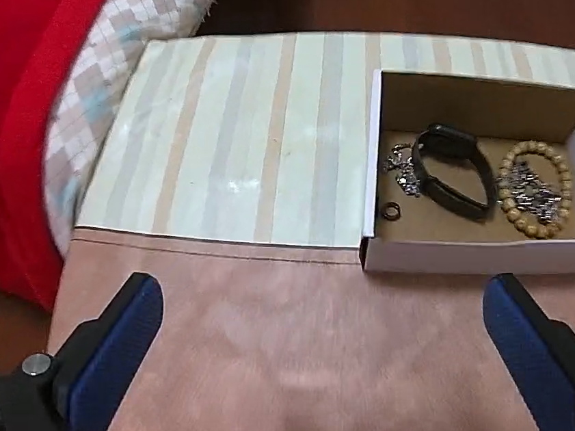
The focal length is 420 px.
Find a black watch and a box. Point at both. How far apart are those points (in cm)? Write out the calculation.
Black watch: at (440, 141), depth: about 30.6 cm
Box: at (501, 111), depth: about 30.0 cm
Difference across the image: about 5.4 cm
Depth difference = 30.6 - 30.0 = 0.6 cm
Distance = sqrt(difference across the image^2 + depth difference^2) = sqrt(5.4^2 + 0.6^2) = 5.4 cm
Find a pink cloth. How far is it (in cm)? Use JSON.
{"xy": [311, 410], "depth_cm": 23.6}
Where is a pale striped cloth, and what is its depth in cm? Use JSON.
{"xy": [235, 139], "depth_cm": 34.5}
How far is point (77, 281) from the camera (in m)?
0.28
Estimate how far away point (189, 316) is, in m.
0.27
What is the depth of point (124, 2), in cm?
41.6
